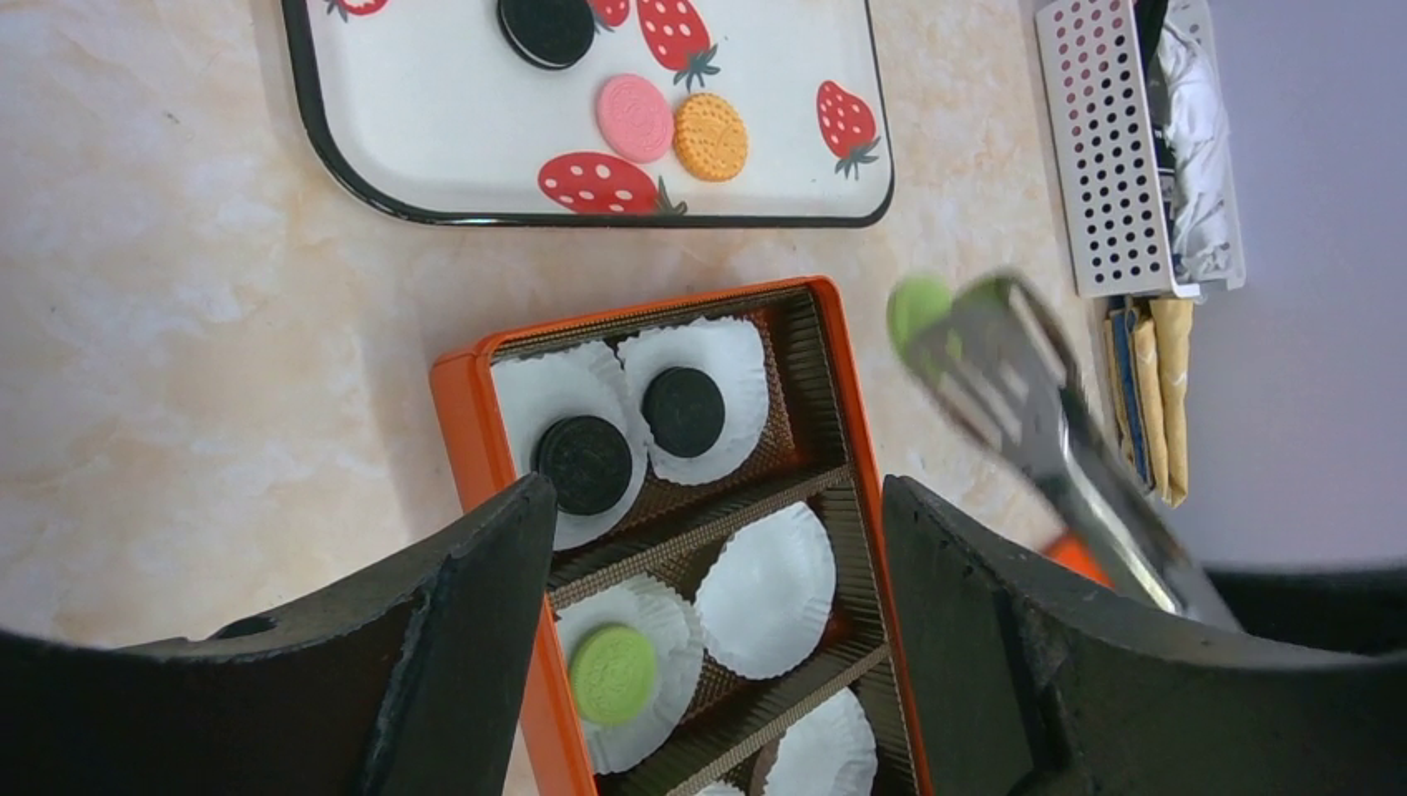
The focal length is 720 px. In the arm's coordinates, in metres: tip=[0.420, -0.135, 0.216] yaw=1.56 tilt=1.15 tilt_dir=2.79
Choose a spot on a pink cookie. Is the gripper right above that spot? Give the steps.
Pink cookie: pixel (632, 111)
Going straight down, the gripper lands at: (438, 503)
Offset right in the image ~ 0.079 m
Offset up in the image ~ 0.200 m
Image right, in the arm's axes = (cos(yaw), sin(yaw)) = (cos(1.56), sin(1.56)) = (0.011, 1.000)
Image up, in the arm's axes = (-sin(yaw), cos(yaw)) = (-1.000, 0.011)
Move = offset right * image right + offset up * image up = 0.079 * (0.011, 1.000) + 0.200 * (-1.000, 0.011) = (-0.199, 0.081) m
New position = tip + move = (0.420, -0.135) + (-0.199, 0.081) = (0.221, -0.054) m
Distance to move = sqrt((-0.199)**2 + 0.081**2) = 0.215 m
Lined up (within 0.02 m)? 0.215 >= 0.02, so no
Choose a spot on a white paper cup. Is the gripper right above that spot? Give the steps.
White paper cup: pixel (764, 596)
Going straight down, the gripper lands at: (438, 503)
Offset right in the image ~ 0.178 m
Offset up in the image ~ -0.049 m
Image right, in the arm's axes = (cos(yaw), sin(yaw)) = (cos(1.56), sin(1.56)) = (0.011, 1.000)
Image up, in the arm's axes = (-sin(yaw), cos(yaw)) = (-1.000, 0.011)
Move = offset right * image right + offset up * image up = 0.178 * (0.011, 1.000) + (-0.049) * (-1.000, 0.011) = (0.051, 0.177) m
New position = tip + move = (0.420, -0.135) + (0.051, 0.177) = (0.471, 0.042) m
Distance to move = sqrt(0.051**2 + 0.177**2) = 0.184 m
Lined up (within 0.02 m)? 0.184 >= 0.02, so no
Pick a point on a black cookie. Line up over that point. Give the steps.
Black cookie: pixel (681, 407)
Going straight down, the gripper lands at: (438, 503)
Offset right in the image ~ 0.112 m
Offset up in the image ~ 0.049 m
Image right, in the arm's axes = (cos(yaw), sin(yaw)) = (cos(1.56), sin(1.56)) = (0.011, 1.000)
Image up, in the arm's axes = (-sin(yaw), cos(yaw)) = (-1.000, 0.011)
Move = offset right * image right + offset up * image up = 0.112 * (0.011, 1.000) + 0.049 * (-1.000, 0.011) = (-0.048, 0.113) m
New position = tip + move = (0.420, -0.135) + (-0.048, 0.113) = (0.372, -0.022) m
Distance to move = sqrt((-0.048)**2 + 0.113**2) = 0.123 m
Lined up already (within 0.02 m)? 0.123 >= 0.02, so no
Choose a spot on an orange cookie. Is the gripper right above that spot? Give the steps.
Orange cookie: pixel (710, 131)
Going straight down, the gripper lands at: (438, 503)
Offset right in the image ~ 0.126 m
Offset up in the image ~ 0.203 m
Image right, in the arm's axes = (cos(yaw), sin(yaw)) = (cos(1.56), sin(1.56)) = (0.011, 1.000)
Image up, in the arm's axes = (-sin(yaw), cos(yaw)) = (-1.000, 0.011)
Move = offset right * image right + offset up * image up = 0.126 * (0.011, 1.000) + 0.203 * (-1.000, 0.011) = (-0.202, 0.128) m
New position = tip + move = (0.420, -0.135) + (-0.202, 0.128) = (0.218, -0.007) m
Distance to move = sqrt((-0.202)**2 + 0.128**2) = 0.239 m
Lined up (within 0.02 m)? 0.239 >= 0.02, so no
